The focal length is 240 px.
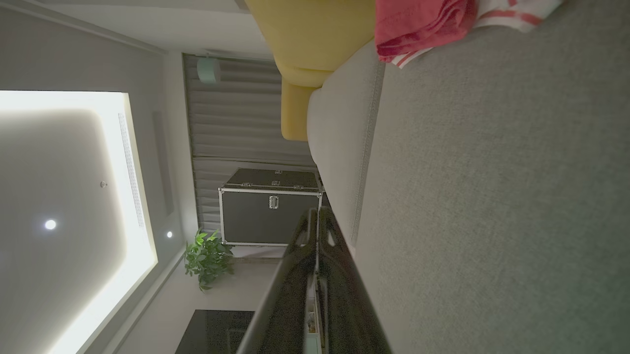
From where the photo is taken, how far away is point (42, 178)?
6.039 ft

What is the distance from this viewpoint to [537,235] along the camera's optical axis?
0.12 metres

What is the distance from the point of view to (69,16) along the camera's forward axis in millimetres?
1621

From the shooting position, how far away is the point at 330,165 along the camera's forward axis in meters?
0.81

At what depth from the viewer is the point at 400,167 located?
26.2cm

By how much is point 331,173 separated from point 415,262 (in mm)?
612

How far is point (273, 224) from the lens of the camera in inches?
111.81

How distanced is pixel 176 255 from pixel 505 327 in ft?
14.82

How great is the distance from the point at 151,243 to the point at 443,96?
12.460 ft

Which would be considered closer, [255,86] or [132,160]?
[132,160]

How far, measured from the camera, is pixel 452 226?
174 mm

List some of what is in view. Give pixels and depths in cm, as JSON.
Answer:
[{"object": "black flight case", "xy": [267, 213], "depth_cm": 278.4}, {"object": "potted plant", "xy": [206, 257], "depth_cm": 321.4}]

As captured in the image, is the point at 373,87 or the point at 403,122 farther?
the point at 373,87

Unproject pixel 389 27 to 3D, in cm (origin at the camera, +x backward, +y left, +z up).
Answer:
(-18.3, -5.7, 13.0)

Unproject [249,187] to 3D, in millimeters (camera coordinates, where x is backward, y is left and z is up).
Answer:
(-2731, 743, 103)

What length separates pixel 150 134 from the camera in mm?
3025

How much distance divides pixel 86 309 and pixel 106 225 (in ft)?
2.80
